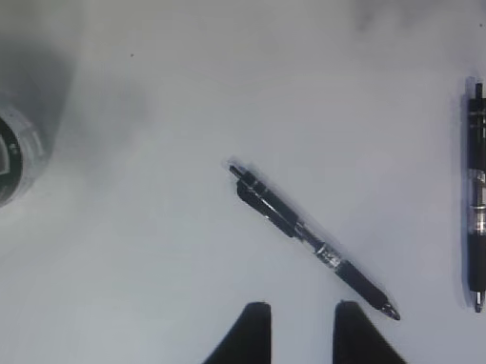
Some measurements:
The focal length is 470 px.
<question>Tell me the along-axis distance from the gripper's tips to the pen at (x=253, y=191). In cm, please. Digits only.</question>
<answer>16.8</answer>
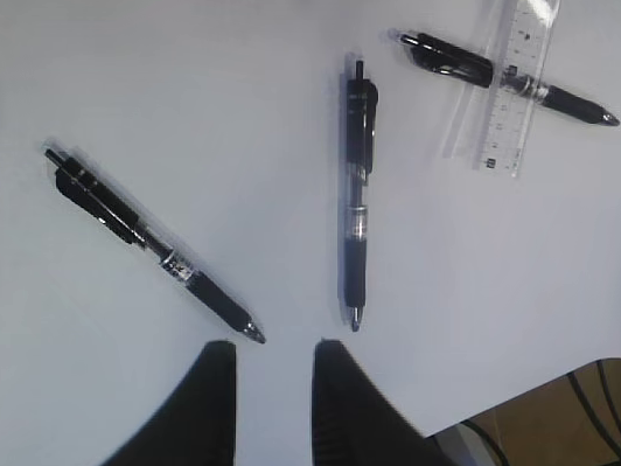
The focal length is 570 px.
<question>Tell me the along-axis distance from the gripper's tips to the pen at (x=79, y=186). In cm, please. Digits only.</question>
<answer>15.7</answer>
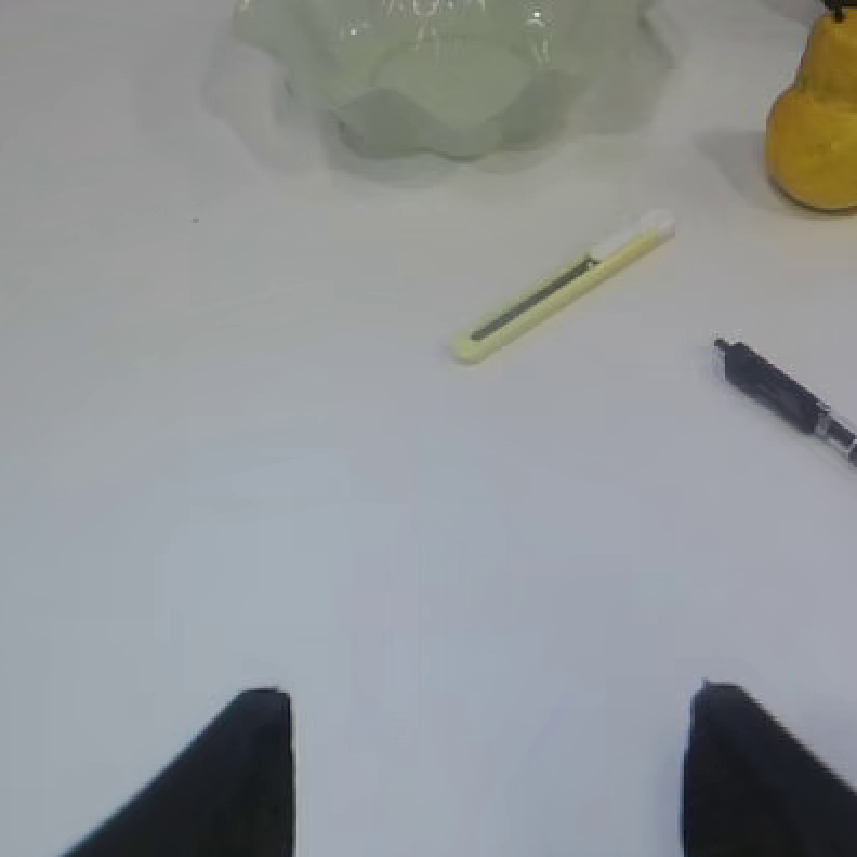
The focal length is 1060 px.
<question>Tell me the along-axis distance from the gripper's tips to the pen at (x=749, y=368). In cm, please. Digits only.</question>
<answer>32.6</answer>
